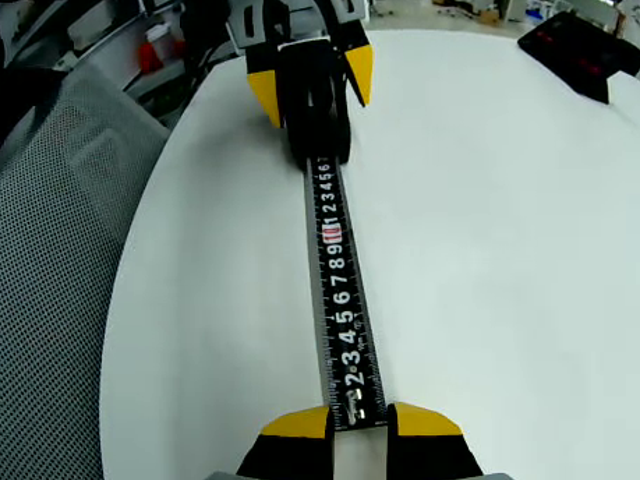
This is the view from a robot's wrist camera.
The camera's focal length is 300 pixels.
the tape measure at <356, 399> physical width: 2.4 centimeters
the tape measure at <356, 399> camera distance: 11.5 centimeters
